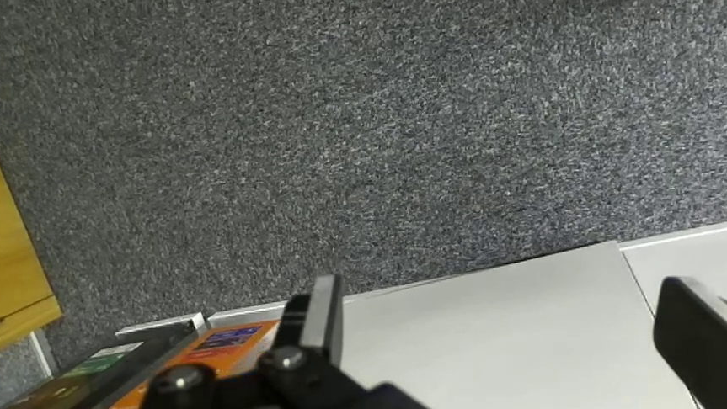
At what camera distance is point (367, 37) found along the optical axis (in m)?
1.249

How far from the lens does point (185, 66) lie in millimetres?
1391

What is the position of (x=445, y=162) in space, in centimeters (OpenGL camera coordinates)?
(18.0, 9.1, -126.2)

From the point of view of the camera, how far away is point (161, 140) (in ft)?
4.781

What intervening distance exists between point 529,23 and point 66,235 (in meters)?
1.308

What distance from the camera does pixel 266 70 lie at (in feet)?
4.365

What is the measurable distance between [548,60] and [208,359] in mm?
922

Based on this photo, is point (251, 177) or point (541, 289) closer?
point (541, 289)

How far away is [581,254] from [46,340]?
149.0cm

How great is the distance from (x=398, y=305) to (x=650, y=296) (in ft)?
1.652

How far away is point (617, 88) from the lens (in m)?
1.133

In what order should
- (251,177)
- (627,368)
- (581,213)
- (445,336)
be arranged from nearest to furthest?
(627,368) < (445,336) < (581,213) < (251,177)

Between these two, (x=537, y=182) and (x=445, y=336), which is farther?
(x=537, y=182)

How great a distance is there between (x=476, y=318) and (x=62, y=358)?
1.303m

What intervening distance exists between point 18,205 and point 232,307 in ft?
2.245

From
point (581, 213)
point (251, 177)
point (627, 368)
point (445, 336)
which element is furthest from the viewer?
point (251, 177)

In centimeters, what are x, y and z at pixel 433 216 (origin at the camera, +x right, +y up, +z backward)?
(15.9, -2.8, -129.6)

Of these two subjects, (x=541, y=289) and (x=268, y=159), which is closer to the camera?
(x=541, y=289)

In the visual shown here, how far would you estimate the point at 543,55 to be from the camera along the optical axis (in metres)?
1.159

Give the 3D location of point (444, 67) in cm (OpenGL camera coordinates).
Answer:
(17.1, 28.7, -121.8)

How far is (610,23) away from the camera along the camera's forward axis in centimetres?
111.4

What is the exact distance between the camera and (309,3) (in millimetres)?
1269

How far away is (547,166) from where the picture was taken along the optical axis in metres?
1.202
